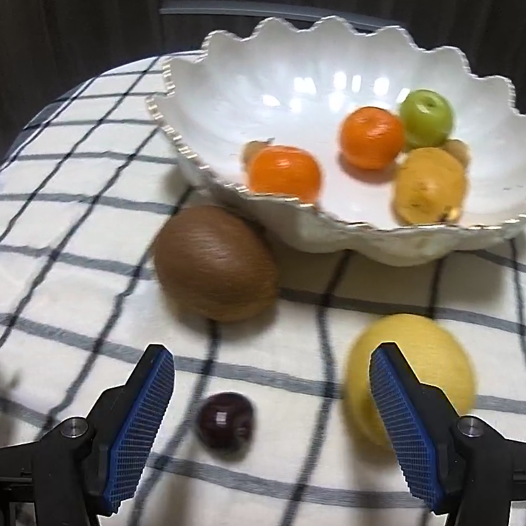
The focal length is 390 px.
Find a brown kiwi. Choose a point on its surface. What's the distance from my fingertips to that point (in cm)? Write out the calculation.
Where the fingertips would meet: pixel (273, 355), depth ≈ 12.9 cm
Brown kiwi: pixel (214, 265), depth ≈ 17.2 cm
Forward = object depth − fingertip depth = 17.2 − 12.9 = 4.3 cm
Right of the fingertips ≈ -2.6 cm
Down from the fingertips ≈ -2.9 cm
Straight-line distance = √(forward² + right² + down²) = √(4.3² + (-2.6)² + (-2.9)²) = 5.8 cm
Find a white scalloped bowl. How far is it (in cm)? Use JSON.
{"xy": [284, 83], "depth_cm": 33.2}
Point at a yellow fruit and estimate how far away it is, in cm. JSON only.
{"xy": [430, 182], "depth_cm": 21.7}
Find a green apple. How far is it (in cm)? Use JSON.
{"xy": [427, 114], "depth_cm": 26.3}
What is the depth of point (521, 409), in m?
0.17
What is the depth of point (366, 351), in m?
0.15
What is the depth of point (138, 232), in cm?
23.7
